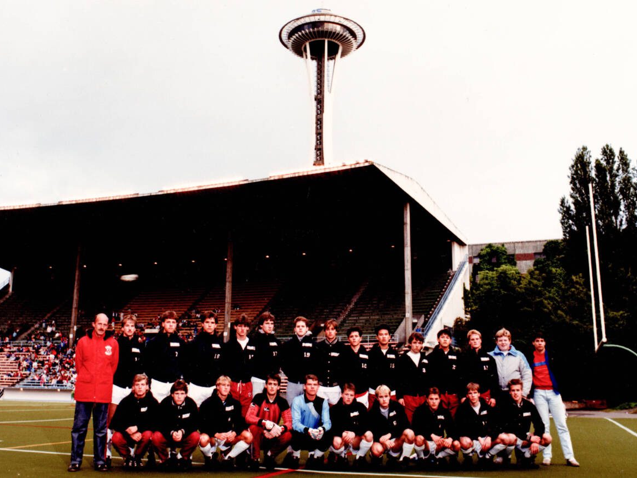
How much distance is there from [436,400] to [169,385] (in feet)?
11.6

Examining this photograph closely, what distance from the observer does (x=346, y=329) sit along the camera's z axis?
111ft

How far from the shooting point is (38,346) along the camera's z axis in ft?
115

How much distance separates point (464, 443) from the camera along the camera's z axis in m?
6.88

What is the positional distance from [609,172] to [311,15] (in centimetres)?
2967

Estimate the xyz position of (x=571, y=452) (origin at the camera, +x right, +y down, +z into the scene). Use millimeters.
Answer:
(3282, 2764, 7264)

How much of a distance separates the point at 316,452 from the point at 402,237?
107ft

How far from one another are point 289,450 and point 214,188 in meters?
22.1

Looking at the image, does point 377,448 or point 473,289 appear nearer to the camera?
point 377,448

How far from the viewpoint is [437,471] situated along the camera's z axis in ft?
21.4

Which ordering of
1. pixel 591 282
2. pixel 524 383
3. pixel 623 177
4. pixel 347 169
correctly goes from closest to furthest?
1. pixel 524 383
2. pixel 591 282
3. pixel 347 169
4. pixel 623 177

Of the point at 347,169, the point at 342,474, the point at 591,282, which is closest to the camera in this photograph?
the point at 342,474

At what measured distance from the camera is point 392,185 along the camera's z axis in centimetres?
2671

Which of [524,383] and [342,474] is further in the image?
[524,383]

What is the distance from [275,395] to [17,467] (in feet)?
10.2

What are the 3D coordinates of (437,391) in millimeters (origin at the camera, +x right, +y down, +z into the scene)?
(1543, 1971, 7270)

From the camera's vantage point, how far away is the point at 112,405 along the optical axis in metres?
7.76

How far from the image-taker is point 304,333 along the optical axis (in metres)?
7.74

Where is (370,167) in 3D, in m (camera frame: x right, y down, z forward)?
(2.25, -3.10, 24.54)

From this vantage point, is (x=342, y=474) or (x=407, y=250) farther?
(x=407, y=250)

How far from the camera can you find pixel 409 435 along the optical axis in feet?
22.3

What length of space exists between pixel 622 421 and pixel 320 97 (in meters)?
41.4

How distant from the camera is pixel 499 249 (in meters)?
48.2
